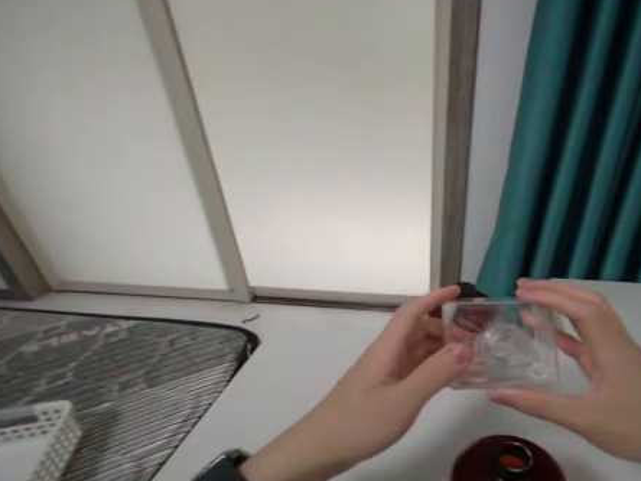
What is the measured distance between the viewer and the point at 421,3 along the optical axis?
110.4 centimetres

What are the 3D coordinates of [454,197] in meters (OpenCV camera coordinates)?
(0.388, -0.167, 1.262)

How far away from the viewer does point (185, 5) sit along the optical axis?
4.257 feet

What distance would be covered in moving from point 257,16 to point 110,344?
1.103 m

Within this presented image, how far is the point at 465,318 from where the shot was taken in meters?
0.318

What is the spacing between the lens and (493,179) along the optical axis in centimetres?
112.2

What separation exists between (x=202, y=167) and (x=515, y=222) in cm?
108.1

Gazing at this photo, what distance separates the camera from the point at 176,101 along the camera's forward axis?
151.1 centimetres

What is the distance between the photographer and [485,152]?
1125 mm

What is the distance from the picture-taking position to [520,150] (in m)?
1.012

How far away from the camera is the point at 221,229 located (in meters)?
1.847

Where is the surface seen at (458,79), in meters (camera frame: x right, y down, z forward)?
(0.337, -0.529, 1.061)

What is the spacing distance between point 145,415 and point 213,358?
0.488ft

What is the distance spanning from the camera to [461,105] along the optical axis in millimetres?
1101

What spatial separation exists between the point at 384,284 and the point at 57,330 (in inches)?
41.96

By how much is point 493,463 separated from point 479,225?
42.90 inches

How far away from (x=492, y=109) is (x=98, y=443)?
1.120 metres

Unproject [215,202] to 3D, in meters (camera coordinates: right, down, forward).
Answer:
(-0.353, -0.181, 1.761)
